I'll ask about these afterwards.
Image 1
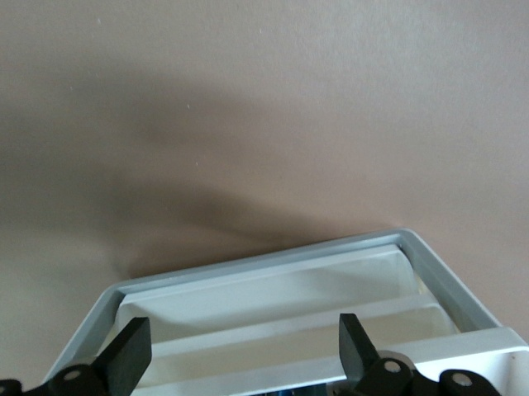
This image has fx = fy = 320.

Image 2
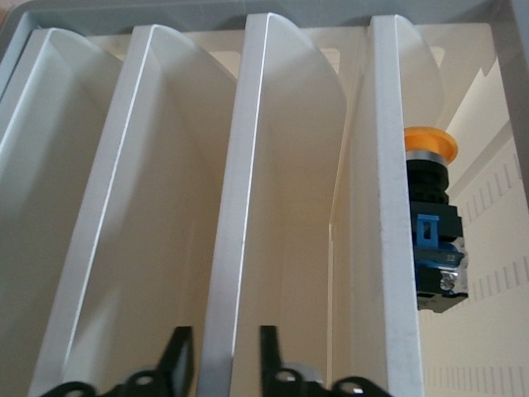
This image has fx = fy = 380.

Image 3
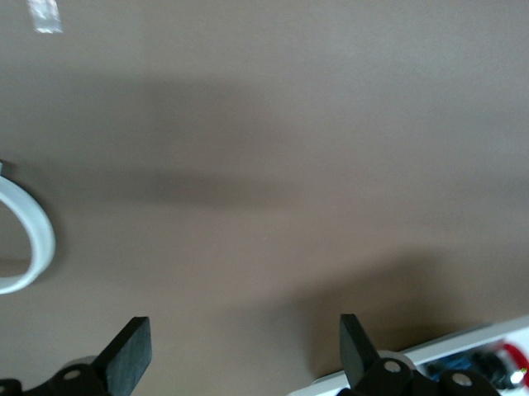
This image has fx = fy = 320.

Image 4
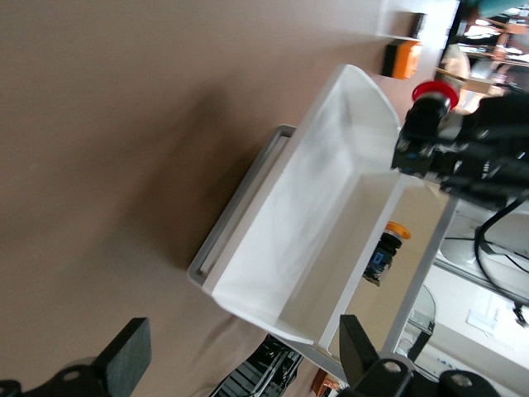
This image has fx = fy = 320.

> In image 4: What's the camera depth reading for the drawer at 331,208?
433 mm
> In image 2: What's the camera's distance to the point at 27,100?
206 mm
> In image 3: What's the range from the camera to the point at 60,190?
365 mm
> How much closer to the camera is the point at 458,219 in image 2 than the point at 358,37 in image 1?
61 mm
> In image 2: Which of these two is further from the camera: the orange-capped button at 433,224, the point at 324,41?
the point at 324,41
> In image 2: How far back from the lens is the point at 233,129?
176 mm
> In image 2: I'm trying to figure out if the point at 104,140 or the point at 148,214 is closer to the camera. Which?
the point at 104,140
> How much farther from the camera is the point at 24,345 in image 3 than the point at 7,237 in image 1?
172 mm
